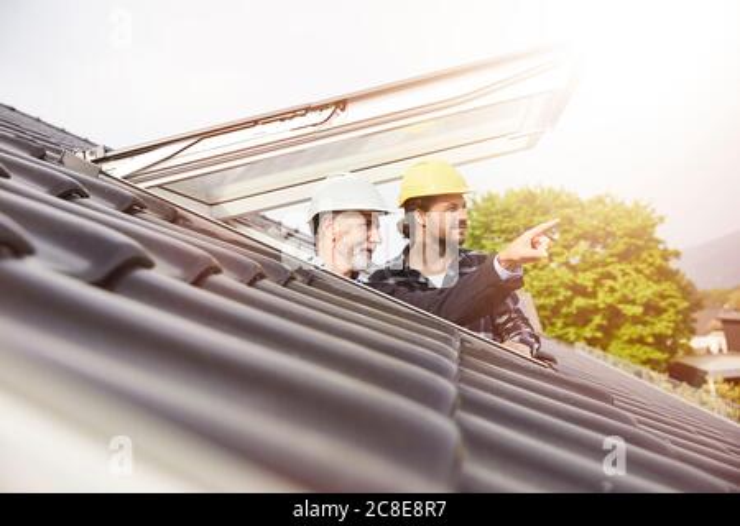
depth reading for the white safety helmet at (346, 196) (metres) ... 2.8
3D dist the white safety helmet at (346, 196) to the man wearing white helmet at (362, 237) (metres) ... 0.2
